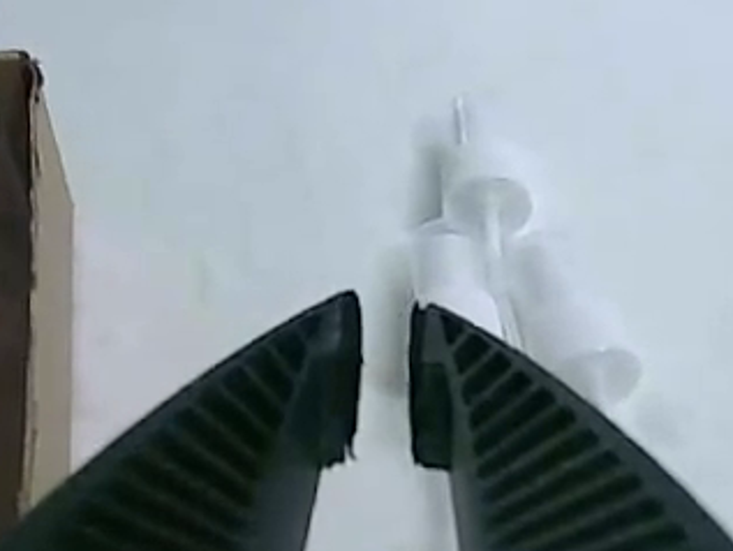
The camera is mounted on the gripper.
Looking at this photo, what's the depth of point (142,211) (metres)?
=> about 0.295 meters
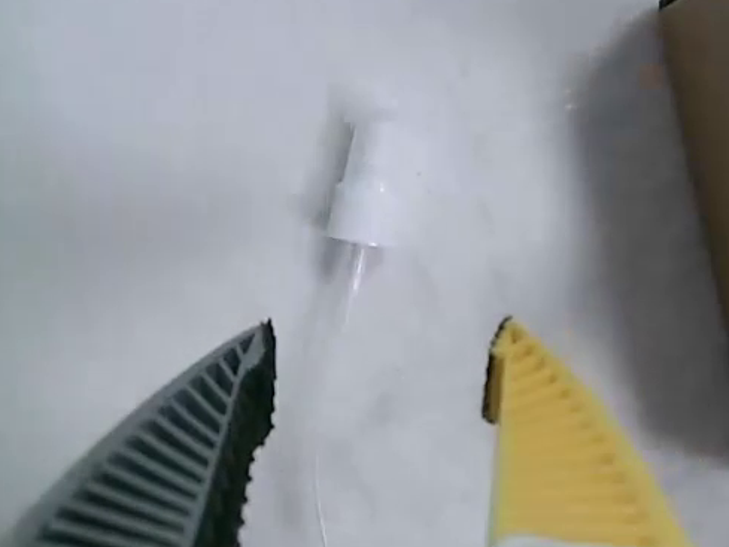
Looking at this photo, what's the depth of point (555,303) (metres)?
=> about 0.220 meters
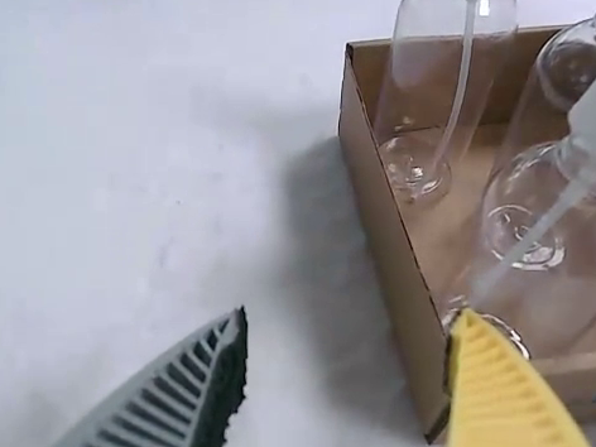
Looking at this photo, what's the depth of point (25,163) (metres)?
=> about 0.283 meters
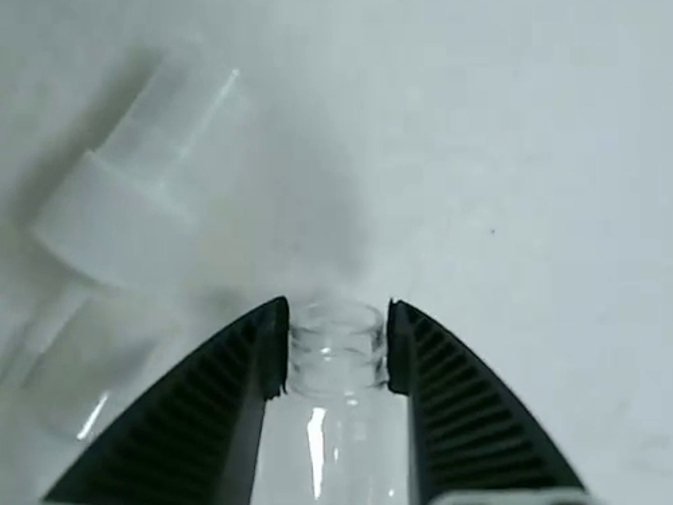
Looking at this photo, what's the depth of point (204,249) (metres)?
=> about 0.147 meters
